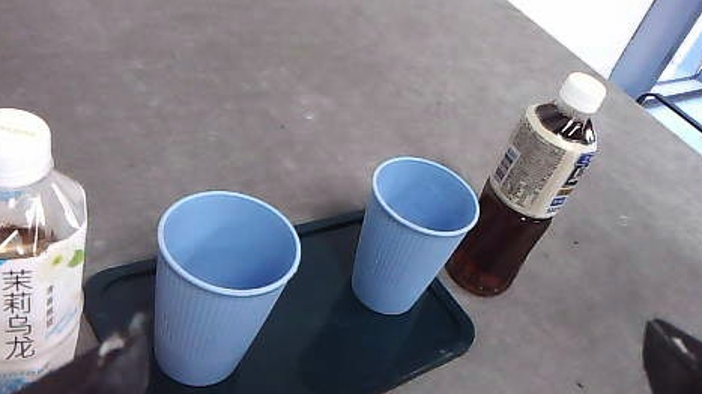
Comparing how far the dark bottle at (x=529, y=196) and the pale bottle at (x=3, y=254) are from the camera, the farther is the dark bottle.
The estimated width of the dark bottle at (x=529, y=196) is 6.2 centimeters.
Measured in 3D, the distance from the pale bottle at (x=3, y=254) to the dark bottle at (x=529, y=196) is 37.9 centimeters.
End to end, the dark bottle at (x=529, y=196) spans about 21.3 centimeters.
